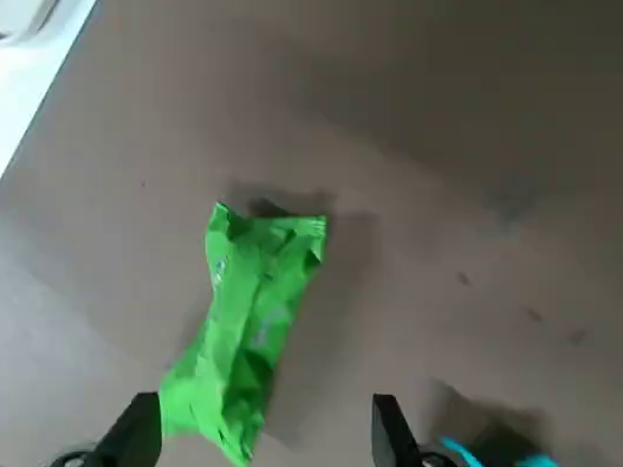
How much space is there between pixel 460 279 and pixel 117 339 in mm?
192

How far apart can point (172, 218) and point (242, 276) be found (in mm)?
71

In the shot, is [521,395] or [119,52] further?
[119,52]

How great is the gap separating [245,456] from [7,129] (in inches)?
10.13

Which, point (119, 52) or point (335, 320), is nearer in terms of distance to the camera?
point (335, 320)

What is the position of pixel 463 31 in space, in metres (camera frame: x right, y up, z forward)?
(0.076, 0.100, 0.232)

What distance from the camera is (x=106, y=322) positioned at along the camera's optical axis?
0.858 feet

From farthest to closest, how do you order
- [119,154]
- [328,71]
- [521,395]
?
[119,154], [328,71], [521,395]

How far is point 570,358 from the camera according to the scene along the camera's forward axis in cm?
21.1

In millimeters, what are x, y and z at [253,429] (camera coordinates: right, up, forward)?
(-29, -97, 221)

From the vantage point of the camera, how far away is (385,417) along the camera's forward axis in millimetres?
124

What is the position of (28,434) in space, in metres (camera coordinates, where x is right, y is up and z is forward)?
(-0.172, -0.122, 0.267)

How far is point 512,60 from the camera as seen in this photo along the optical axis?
0.742ft

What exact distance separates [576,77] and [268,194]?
158 mm

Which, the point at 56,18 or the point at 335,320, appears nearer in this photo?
the point at 335,320

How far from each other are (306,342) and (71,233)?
0.517ft

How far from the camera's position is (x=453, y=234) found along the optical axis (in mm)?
226

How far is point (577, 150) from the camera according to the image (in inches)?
8.56

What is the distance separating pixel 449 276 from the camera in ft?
0.74

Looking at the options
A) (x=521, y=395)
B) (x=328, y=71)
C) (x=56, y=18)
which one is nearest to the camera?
(x=521, y=395)

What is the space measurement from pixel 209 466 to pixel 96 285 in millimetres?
122

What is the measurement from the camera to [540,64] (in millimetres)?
223

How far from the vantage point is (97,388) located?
259mm
